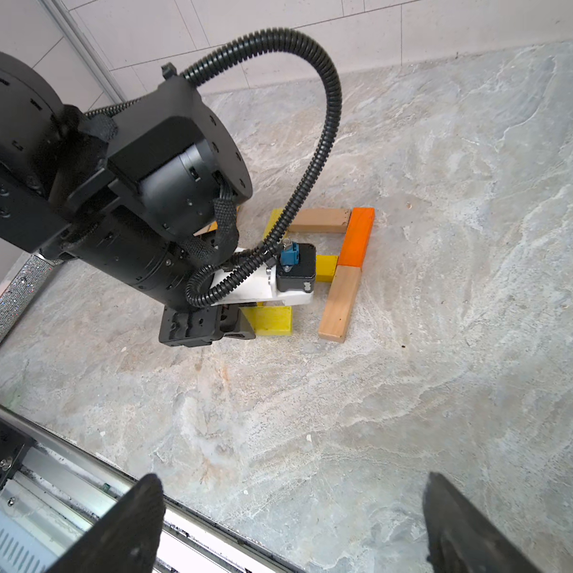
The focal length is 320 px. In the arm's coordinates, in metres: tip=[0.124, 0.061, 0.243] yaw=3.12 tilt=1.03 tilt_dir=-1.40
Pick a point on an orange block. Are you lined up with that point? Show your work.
Orange block: pixel (364, 213)
Going straight down, the gripper lands at: (370, 504)
Gap right in the picture ≈ 0.031 m
Gap up in the picture ≈ 0.310 m
Picture right, in the arm's axes = (cos(yaw), sin(yaw)) = (cos(3.12), sin(3.12)) = (-1.000, 0.022)
Picture up, in the arm's axes = (-sin(yaw), cos(yaw)) = (-0.022, -1.000)
Move = gap right × picture right + gap up × picture up = 0.031 × (-1.000, 0.022) + 0.310 × (-0.022, -1.000) = (-0.038, -0.309) m
New position = tip + move = (0.124, 0.061) + (-0.038, -0.309) = (0.086, -0.248) m
Distance to move = √((-0.038)² + (-0.309)²) = 0.311 m
Lined up (within 0.02 m)? 0.311 ≥ 0.02, so no
